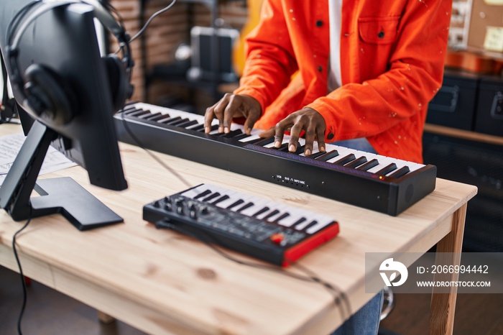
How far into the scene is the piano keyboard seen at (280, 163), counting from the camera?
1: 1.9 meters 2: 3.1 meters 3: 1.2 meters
2
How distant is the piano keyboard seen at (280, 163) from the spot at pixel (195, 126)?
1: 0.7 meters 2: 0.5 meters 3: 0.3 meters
2
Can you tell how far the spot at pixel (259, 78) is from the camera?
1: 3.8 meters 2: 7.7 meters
1
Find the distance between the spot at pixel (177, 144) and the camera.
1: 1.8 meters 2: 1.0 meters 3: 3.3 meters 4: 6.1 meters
3
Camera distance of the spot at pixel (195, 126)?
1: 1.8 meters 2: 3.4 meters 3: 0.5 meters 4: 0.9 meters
2
